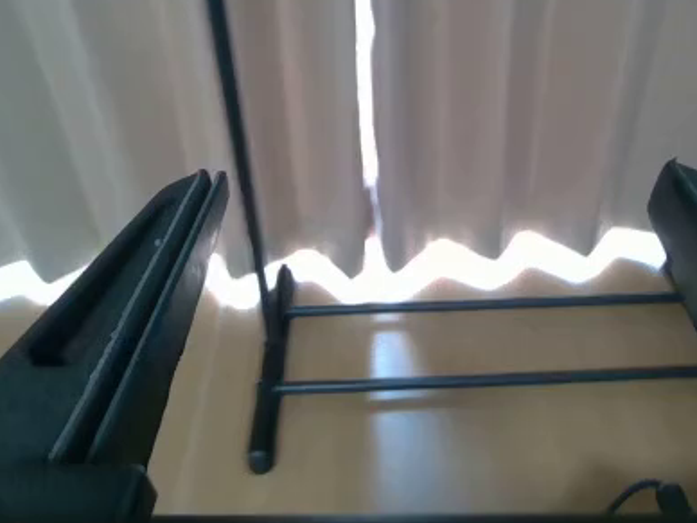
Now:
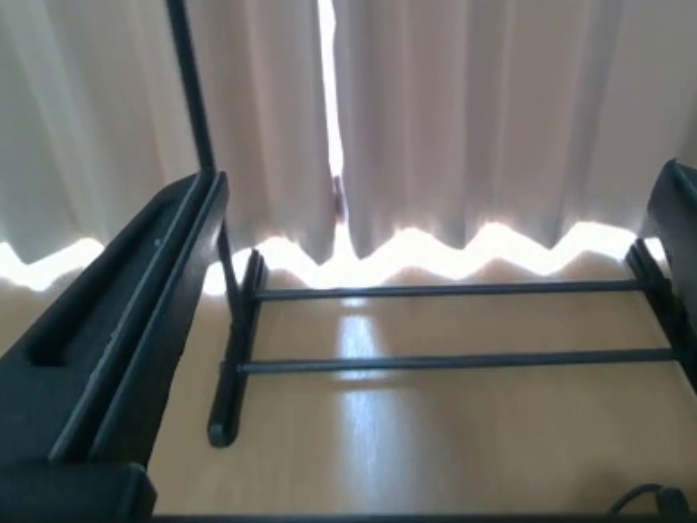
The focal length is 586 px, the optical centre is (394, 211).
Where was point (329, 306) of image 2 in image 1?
[361, 322]
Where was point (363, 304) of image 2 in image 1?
[396, 320]
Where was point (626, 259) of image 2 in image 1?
[663, 268]
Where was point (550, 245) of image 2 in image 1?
[585, 253]
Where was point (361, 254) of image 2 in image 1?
[394, 266]
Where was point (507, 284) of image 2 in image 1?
[542, 298]
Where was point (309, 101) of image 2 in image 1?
[343, 111]
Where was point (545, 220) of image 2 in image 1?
[580, 227]
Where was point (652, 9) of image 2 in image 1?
out of view
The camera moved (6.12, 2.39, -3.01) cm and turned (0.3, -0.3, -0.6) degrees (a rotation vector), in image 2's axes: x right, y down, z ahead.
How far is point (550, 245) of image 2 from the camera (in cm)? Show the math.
Same point in image 1: (585, 253)
Lens distortion: small
With the camera's turn undone = (585, 253) rotated by (-0.3, 0.3, 0.6) degrees = (588, 258)
Disparity in x = 588 − 550 = 38 px
Pixels from centre = 588 − 394 = 194 px
Depth = (focal length × move right − pixels from centre × move ahead) ÷ disparity = (586 × 6.12 − 194 × (-3.01)) ÷ 38 = (3586.32 − (-583.94)) ÷ 38 = 4170.26 ÷ 38 = 109.7 cm
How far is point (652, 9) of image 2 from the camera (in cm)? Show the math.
Same point in image 1: out of view, so can't triangulate
Depth ≈ 84.5 cm
